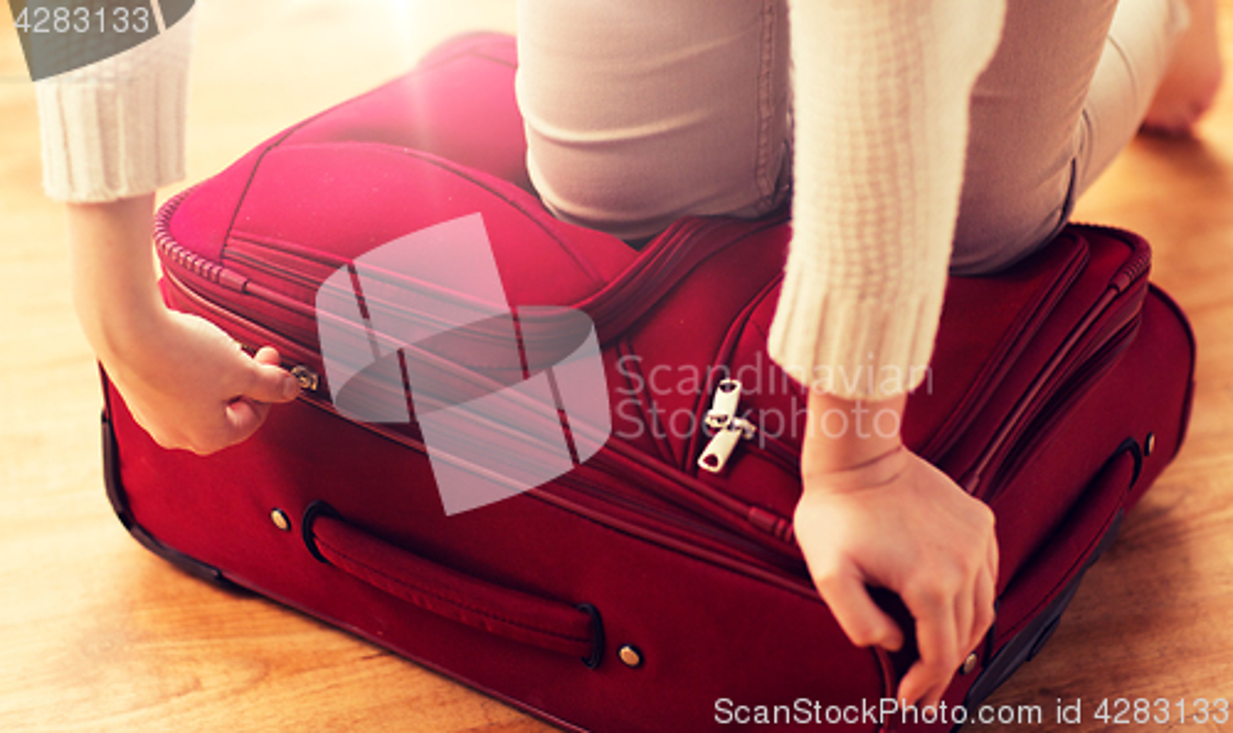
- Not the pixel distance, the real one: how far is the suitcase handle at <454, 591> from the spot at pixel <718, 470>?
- Around 8.3 in.
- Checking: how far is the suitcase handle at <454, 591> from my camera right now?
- The suitcase handle at <454, 591> sits about 35.6 in away.
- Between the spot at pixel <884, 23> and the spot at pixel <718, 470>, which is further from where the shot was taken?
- The spot at pixel <718, 470> lies farther out.
